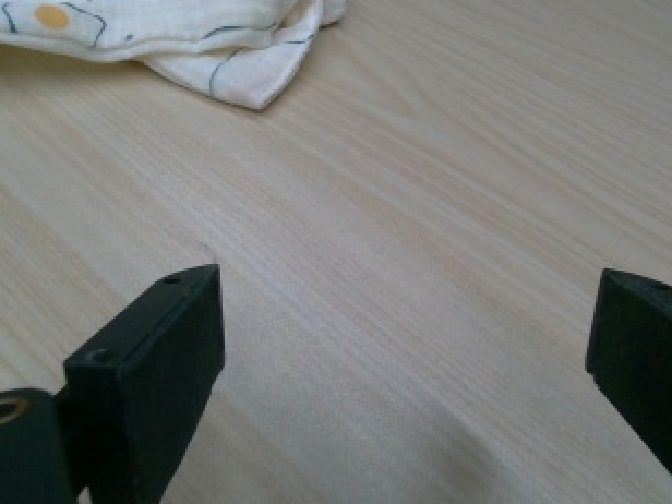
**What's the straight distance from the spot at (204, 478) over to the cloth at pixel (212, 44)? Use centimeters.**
About 15.1 cm, straight-line.

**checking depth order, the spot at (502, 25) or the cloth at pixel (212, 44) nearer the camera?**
The cloth at pixel (212, 44) is nearer the lens.

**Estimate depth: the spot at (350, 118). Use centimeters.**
It's about 18.9 cm away.

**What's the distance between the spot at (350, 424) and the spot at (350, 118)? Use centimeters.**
11.9 cm or so.

